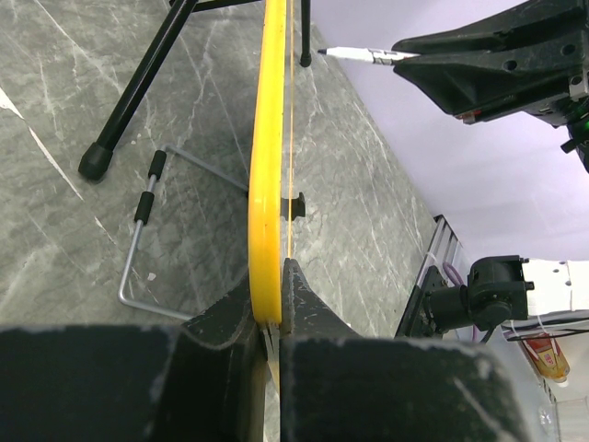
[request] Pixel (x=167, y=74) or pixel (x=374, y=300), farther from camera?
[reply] pixel (x=374, y=300)
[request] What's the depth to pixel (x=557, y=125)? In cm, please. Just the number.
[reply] 35.4
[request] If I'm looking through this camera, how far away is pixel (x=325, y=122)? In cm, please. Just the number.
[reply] 58.2
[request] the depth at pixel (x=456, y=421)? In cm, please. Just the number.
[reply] 2.9
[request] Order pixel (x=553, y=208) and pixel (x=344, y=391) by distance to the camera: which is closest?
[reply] pixel (x=344, y=391)
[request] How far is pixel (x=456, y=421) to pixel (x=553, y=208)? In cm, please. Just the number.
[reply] 82.7
